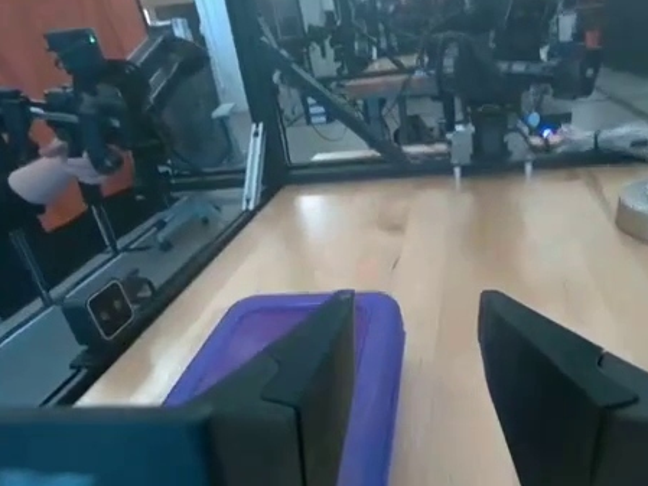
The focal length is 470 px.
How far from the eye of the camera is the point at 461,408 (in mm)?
303

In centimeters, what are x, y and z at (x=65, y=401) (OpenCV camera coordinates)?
(-20.0, 12.4, 38.9)

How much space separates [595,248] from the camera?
445mm

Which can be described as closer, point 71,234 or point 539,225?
point 539,225

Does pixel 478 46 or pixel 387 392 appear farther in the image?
pixel 478 46

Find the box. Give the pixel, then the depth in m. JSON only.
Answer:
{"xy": [377, 371], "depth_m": 0.277}

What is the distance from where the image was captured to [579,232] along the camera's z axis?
1.580ft

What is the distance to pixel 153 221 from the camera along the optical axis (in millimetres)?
2864

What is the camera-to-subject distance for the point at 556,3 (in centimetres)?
49.6

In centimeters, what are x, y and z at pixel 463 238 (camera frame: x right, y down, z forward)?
(16.0, -0.5, 51.8)

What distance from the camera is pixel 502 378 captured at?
0.09 metres

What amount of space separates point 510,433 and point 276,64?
0.72 metres

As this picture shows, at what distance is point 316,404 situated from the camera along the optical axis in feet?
0.22

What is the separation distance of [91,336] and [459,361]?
312mm

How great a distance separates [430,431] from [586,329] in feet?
0.52

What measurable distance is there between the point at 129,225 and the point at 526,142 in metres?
2.40

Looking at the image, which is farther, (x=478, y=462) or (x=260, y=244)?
(x=260, y=244)

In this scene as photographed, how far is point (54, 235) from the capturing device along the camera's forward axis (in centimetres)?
222.4
